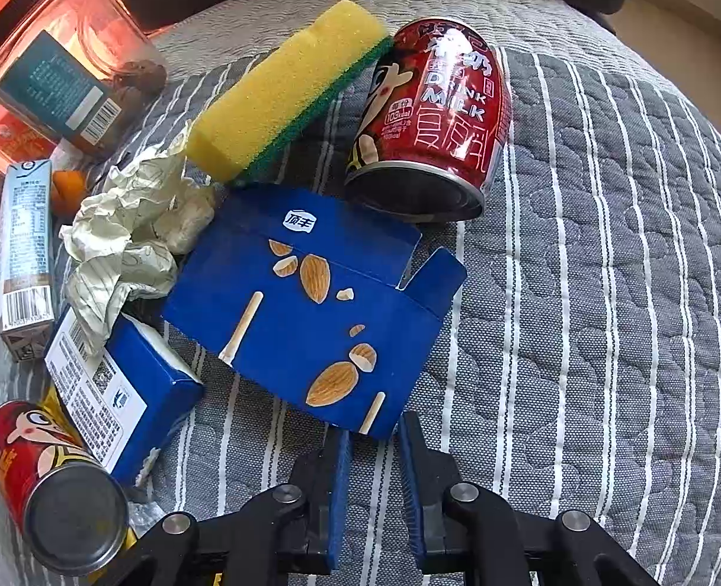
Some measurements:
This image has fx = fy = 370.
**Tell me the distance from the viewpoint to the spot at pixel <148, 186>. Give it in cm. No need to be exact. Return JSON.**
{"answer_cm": 12}

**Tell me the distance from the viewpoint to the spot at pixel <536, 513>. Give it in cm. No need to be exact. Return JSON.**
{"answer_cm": 9}

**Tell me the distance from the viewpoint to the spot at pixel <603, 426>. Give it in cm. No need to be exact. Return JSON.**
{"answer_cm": 10}

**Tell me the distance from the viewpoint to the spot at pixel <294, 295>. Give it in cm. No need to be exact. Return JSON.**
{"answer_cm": 11}

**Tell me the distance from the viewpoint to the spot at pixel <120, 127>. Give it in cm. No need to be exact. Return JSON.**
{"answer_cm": 19}

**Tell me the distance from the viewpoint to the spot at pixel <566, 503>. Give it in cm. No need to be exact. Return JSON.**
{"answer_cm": 9}

